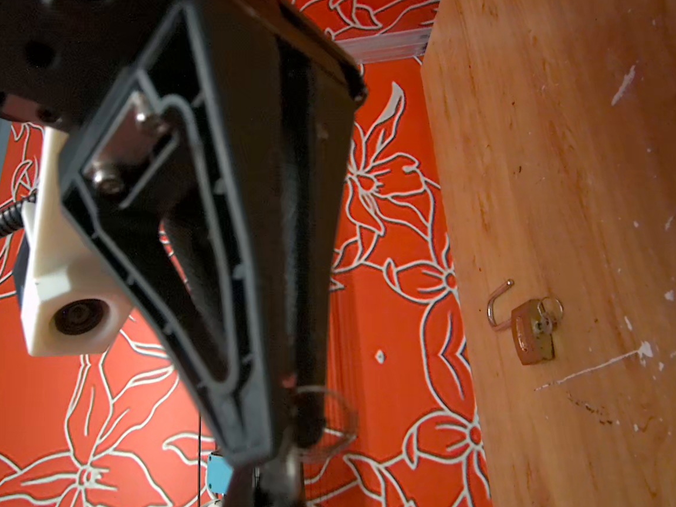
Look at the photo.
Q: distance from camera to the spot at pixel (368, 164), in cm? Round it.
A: 80 centimetres.
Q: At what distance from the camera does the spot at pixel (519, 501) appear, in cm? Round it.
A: 53 centimetres.
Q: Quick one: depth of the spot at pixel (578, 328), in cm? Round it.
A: 40 centimetres.
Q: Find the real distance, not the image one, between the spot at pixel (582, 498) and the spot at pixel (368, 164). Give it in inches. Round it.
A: 22 inches.
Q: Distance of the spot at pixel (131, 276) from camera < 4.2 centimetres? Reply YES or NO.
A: NO.
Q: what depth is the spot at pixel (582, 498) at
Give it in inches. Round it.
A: 16 inches.
